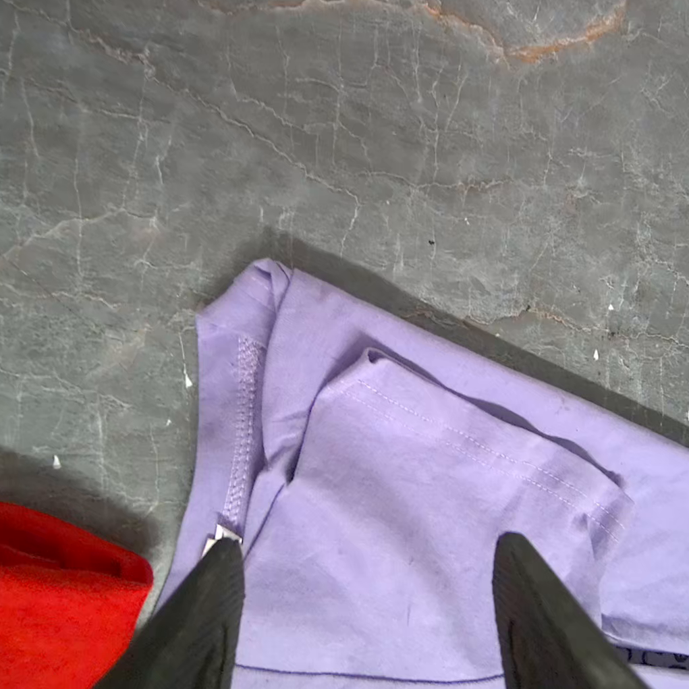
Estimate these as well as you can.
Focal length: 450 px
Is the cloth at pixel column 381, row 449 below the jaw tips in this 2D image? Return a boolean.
false
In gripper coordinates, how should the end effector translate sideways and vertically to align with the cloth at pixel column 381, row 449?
right 7 millimetres, down 54 millimetres
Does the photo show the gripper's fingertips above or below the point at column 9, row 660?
above
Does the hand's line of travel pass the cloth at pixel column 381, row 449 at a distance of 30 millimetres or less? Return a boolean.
false
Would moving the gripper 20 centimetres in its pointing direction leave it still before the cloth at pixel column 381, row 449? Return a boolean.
false
